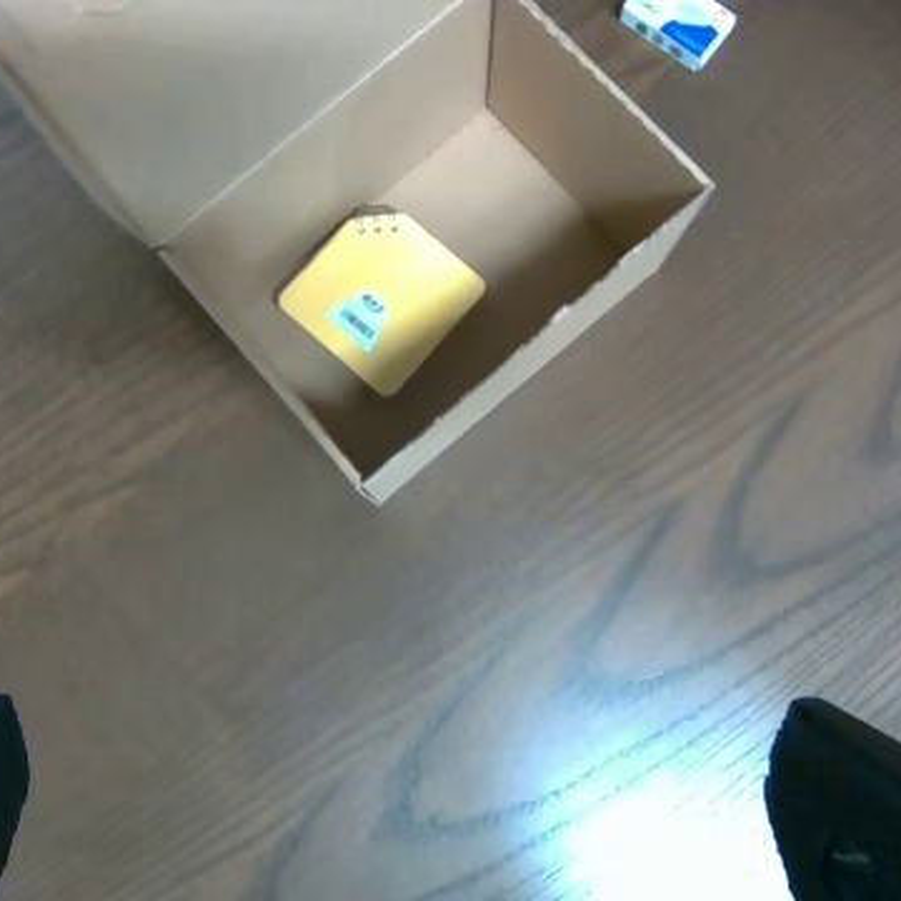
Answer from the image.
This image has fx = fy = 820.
how far should the hand go to the side and up or down to be in front of the box located at (241, 116)
(Unit: cm)
Answer: Left: 6.4 cm, up: 4.8 cm.
Along the direction of approach, how far does the box located at (241, 116) lie ahead of the tips, in cm?
Answer: 30.8 cm.
